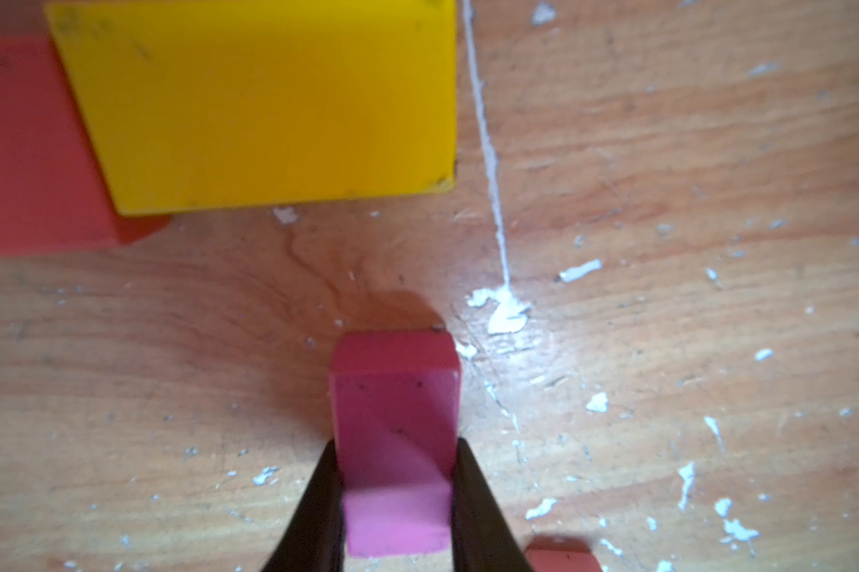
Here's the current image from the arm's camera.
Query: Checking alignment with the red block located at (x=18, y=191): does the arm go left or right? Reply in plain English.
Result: Aligning the TCP with the red block located at (x=18, y=191) requires a shift to the left.
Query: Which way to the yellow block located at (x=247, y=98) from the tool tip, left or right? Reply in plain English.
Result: Horizontally, the yellow block located at (x=247, y=98) is offset from the gripper to the left.
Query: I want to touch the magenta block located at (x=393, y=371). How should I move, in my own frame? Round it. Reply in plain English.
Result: In the tool frame, the magenta block located at (x=393, y=371) is offset from the fingertips by 0 centimetres to the left, 4 centimetres up and 1 centimetre back.
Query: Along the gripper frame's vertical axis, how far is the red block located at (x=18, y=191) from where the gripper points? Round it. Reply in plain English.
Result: Seen from the wrist camera, the red block located at (x=18, y=191) sits off the gripper axis vertically, at 8 centimetres up.
